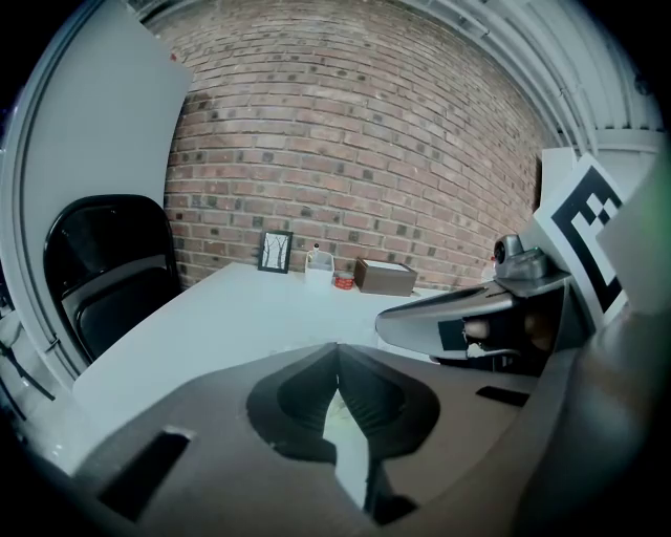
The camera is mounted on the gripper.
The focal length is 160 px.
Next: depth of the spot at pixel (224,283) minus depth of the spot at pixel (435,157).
Around -0.116 m

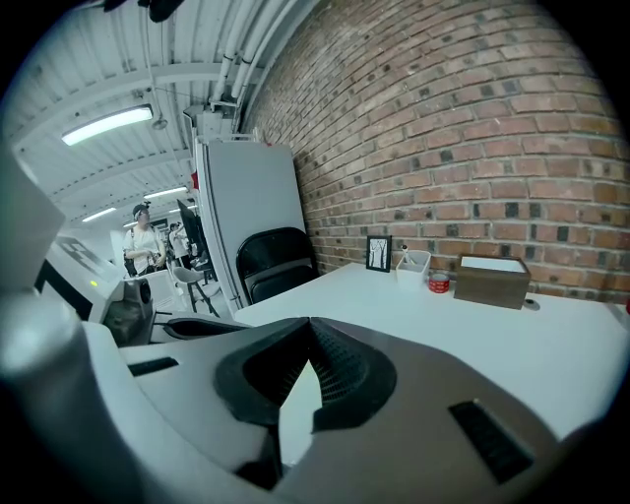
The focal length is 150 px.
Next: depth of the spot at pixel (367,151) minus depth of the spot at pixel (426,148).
Around 0.173 m

